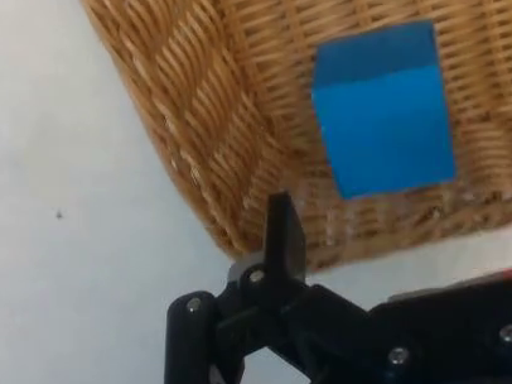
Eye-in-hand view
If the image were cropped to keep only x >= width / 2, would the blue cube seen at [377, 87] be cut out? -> no
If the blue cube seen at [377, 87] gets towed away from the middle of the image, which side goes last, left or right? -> left
